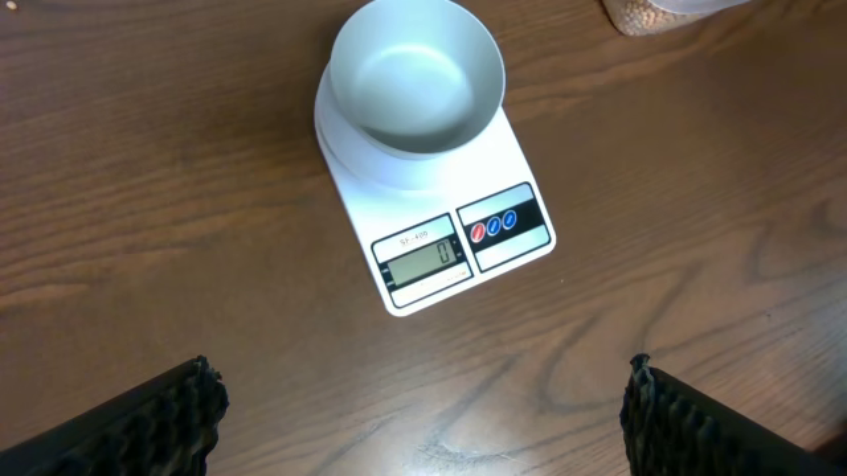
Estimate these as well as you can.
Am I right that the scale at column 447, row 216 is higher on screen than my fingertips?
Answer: yes
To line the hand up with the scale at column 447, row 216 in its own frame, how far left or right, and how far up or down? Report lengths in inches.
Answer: 0.6 right / 2.5 down
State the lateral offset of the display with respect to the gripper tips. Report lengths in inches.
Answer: 0.2 right
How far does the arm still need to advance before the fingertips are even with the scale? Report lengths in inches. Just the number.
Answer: 9.6
